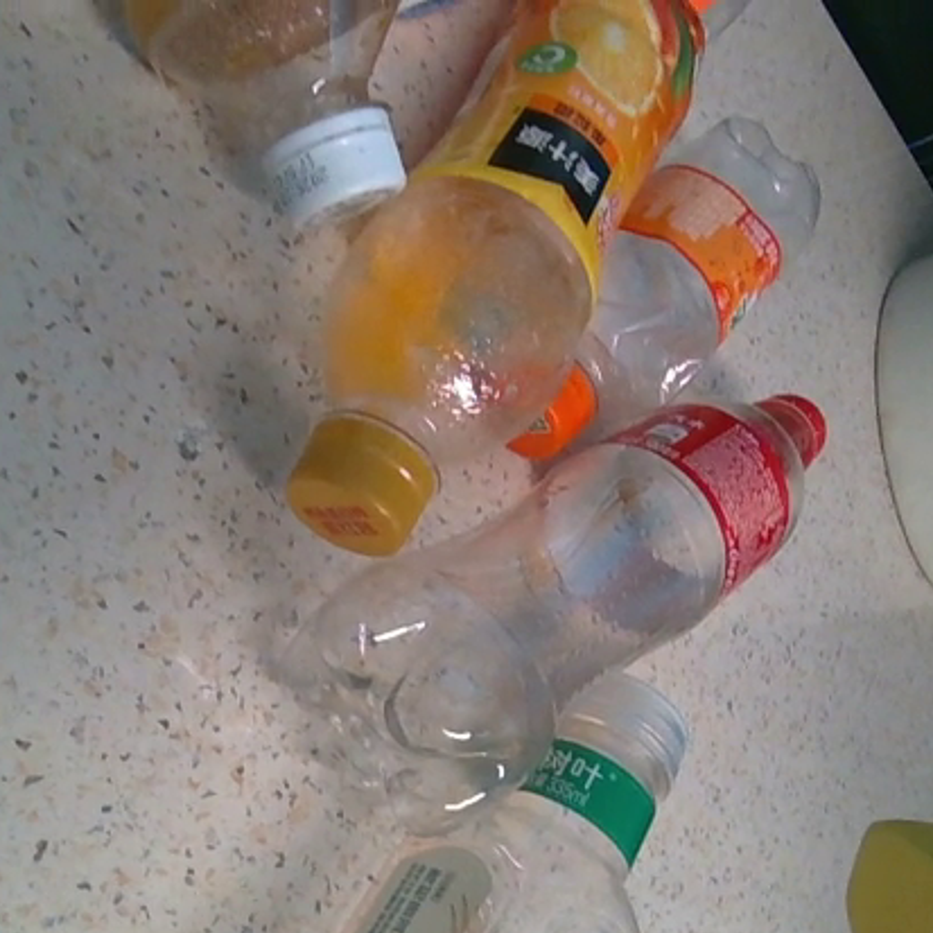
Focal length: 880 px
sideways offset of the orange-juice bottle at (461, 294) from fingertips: 10 mm right.
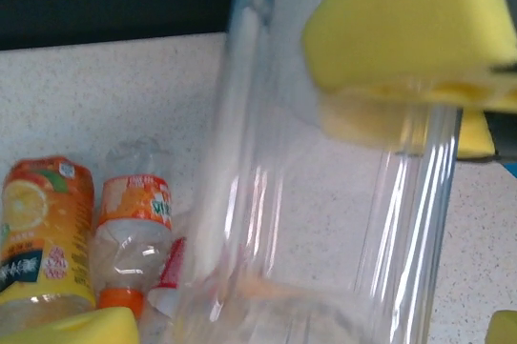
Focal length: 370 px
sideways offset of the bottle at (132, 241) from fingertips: 137 mm left.
